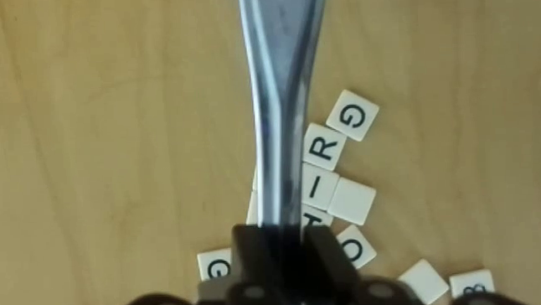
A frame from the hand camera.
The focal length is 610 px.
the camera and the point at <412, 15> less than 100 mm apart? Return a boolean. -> false
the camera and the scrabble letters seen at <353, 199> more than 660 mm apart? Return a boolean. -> false
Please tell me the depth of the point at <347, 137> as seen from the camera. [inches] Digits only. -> 12.0
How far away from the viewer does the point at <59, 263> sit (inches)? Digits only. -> 11.7
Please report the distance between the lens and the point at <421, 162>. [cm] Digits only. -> 30.9
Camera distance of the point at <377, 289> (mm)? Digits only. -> 133
